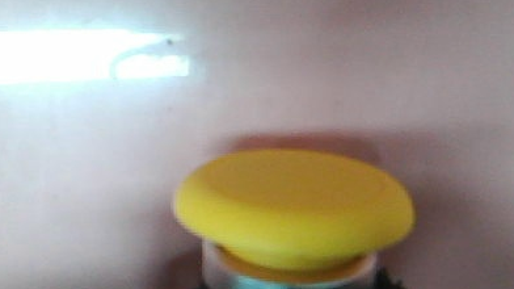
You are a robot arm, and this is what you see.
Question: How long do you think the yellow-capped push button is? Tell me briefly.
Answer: Roughly 4 centimeters at its longest.

